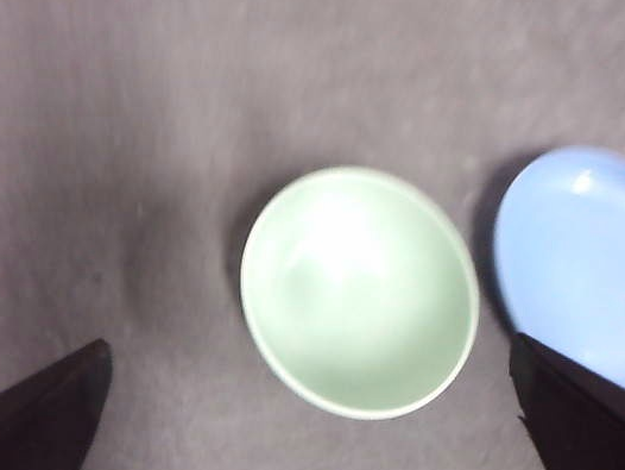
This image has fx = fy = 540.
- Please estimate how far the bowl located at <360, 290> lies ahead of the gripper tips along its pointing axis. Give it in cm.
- 20.6 cm.
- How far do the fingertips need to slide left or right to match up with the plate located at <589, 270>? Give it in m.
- 0.207 m to the right.
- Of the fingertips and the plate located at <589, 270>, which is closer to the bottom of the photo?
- The fingertips.
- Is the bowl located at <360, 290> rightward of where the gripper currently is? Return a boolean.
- True
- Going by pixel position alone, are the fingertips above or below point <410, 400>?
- Above.
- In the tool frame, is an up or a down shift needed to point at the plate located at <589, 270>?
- Down.
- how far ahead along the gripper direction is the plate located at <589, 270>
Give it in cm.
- 26.4 cm.
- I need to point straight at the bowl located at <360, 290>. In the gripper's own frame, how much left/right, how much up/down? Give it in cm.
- 3.0 cm to the right; 9.3 cm down.
